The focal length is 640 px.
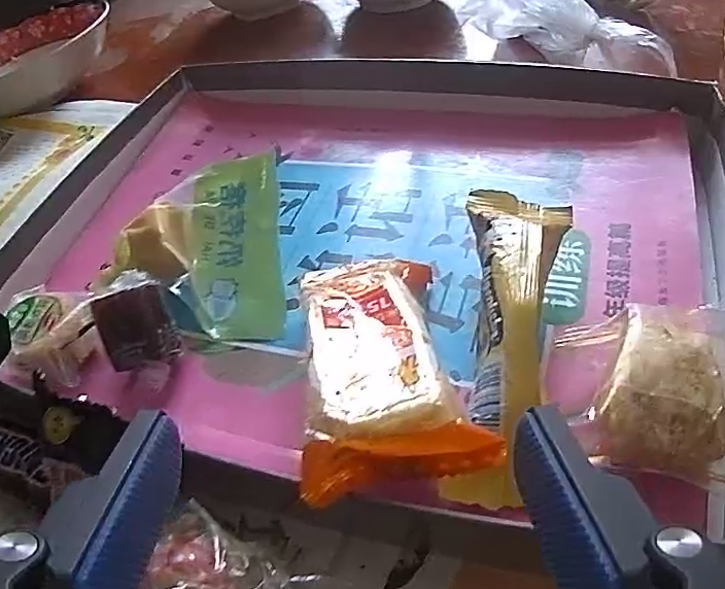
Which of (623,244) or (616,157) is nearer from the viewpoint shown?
(623,244)

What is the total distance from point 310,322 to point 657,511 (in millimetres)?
120

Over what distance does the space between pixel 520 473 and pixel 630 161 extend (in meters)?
0.203

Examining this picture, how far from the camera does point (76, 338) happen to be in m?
0.226

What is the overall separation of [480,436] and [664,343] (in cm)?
6.0

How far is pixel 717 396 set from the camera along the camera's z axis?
15.3 cm

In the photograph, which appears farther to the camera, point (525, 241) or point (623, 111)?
point (623, 111)

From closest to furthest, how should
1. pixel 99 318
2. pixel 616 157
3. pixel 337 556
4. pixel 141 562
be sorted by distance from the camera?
pixel 141 562
pixel 337 556
pixel 99 318
pixel 616 157

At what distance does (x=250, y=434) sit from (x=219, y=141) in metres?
0.189

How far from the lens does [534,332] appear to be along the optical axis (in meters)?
0.179

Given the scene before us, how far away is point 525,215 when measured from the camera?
216mm

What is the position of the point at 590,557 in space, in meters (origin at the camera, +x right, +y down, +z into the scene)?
(0.031, 0.037, 0.078)

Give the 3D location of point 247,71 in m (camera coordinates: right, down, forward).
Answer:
(-0.066, -0.128, 0.345)

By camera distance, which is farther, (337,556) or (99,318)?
(99,318)

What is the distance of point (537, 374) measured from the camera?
17.5 centimetres

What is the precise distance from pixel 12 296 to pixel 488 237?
0.691ft

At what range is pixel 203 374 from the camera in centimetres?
22.8

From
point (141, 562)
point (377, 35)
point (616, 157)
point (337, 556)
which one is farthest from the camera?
point (377, 35)

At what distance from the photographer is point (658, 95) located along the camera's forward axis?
273mm

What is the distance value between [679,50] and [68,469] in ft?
1.405

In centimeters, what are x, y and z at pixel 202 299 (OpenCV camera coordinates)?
(-6.3, 0.2, 24.4)

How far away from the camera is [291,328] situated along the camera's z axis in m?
0.236

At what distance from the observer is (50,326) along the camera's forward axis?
0.737 ft
